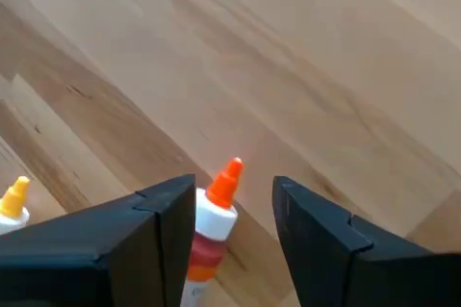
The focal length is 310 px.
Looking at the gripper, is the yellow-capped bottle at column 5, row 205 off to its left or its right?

I'd say left.

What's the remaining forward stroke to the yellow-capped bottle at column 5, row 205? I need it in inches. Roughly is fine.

Looks like 3 in.

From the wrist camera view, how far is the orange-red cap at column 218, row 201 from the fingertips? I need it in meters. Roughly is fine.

That's about 0.06 m.

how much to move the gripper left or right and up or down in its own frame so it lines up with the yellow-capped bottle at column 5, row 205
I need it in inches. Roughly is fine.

Shift 6 in to the left and 2 in down.

